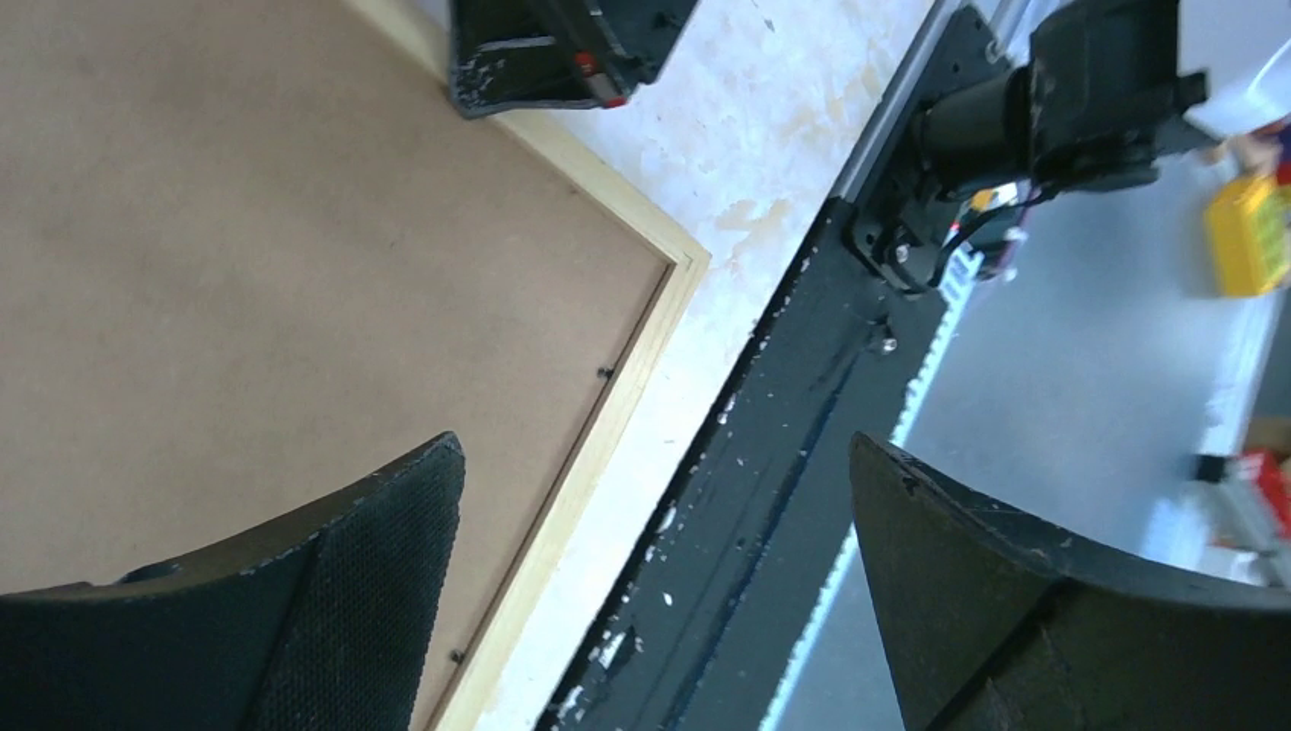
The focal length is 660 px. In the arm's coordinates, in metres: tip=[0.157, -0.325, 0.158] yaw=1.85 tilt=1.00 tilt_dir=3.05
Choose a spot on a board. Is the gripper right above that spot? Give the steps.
Board: at (315, 280)
Going straight down, the gripper lands at: (489, 423)
Offset right in the image ≈ -0.066 m
Offset up in the image ≈ 0.054 m
Image right, in the arm's axes = (cos(yaw), sin(yaw)) = (cos(1.85), sin(1.85)) = (-0.276, 0.961)
Image up, in the arm's axes = (-sin(yaw), cos(yaw)) = (-0.961, -0.276)
Move = offset right · image right + offset up · image up = -0.066 · (-0.276, 0.961) + 0.054 · (-0.961, -0.276) = (-0.034, -0.078) m
Target = tip + move = (0.157, -0.325) + (-0.034, -0.078) = (0.123, -0.403) m
Length of the move = √((-0.034)² + (-0.078)²) = 0.085 m
Lined up (within 0.02 m)? 0.085 ≥ 0.02, so no
